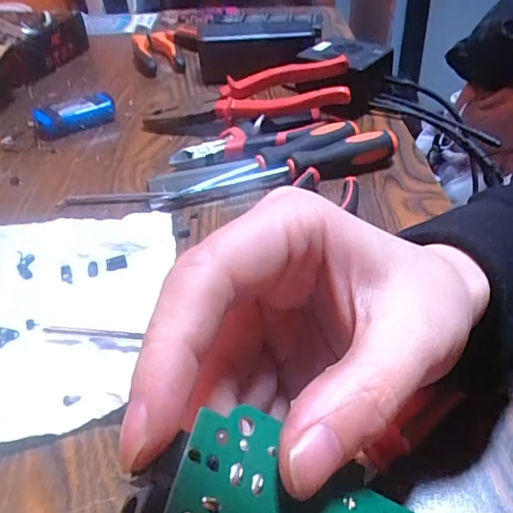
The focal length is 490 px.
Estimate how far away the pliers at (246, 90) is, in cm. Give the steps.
Edge pixels: (143, 119), (346, 71)
Actual size across the line of sight ≈ 19.4 cm
Size in the image = √((346 - 143)² + (119 - 71)²) = 209 px
Distance = focal length × actual size / size in the image = 490 × 19.4 / 209 = 45.5 cm
